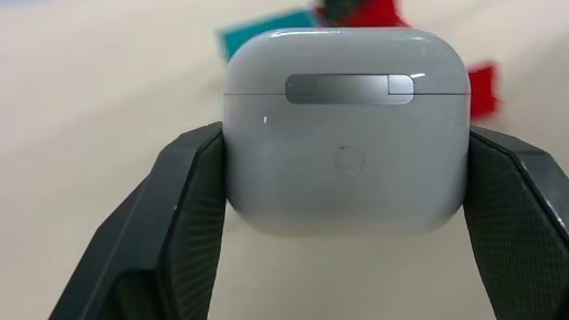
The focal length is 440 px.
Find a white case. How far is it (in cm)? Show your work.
Position in the image: (347, 130)
Edge pixels: (223, 131), (469, 131)
Apparent size = 469 - 223 = 246 px
Physical size ≈ 5.1 cm
Distance from the camera = focal length * physical size / apparent size = 440 * 5.1 / 246 = 9.1 cm
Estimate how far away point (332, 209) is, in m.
0.089
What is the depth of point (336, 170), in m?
0.088
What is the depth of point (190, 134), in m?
0.091
